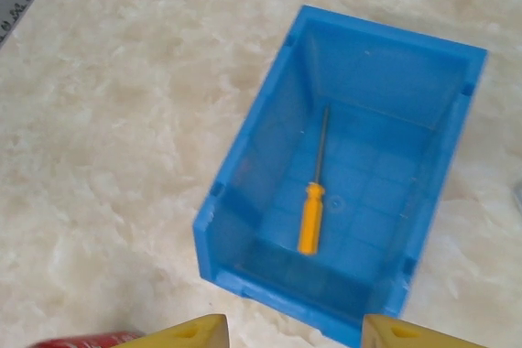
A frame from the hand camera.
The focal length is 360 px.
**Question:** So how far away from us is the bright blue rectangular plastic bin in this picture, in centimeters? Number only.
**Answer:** 32.7

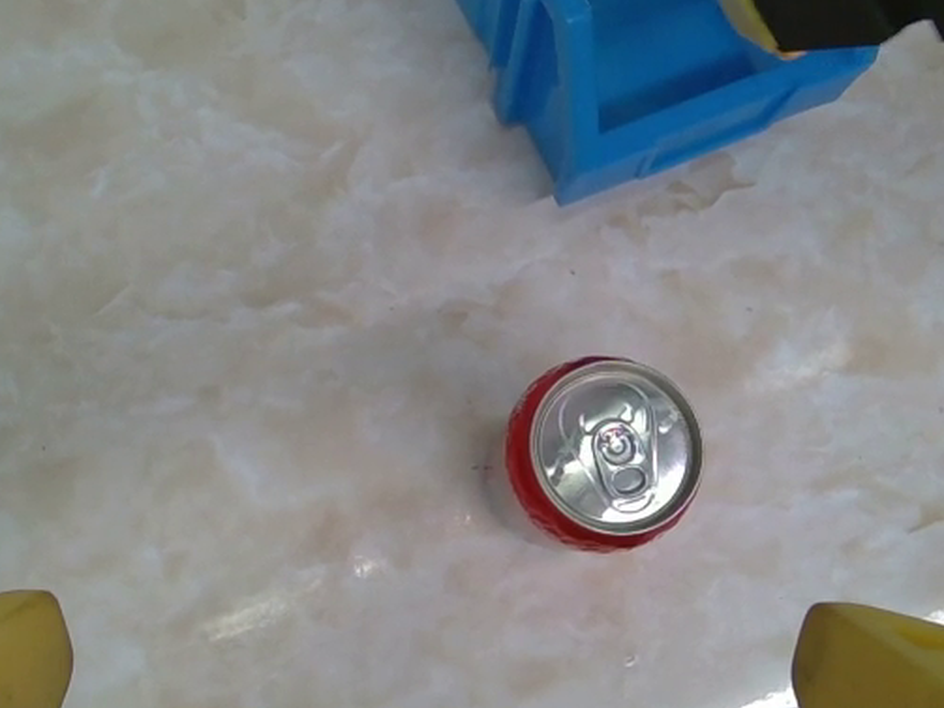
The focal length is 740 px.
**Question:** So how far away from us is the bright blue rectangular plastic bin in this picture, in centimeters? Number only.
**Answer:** 38.6

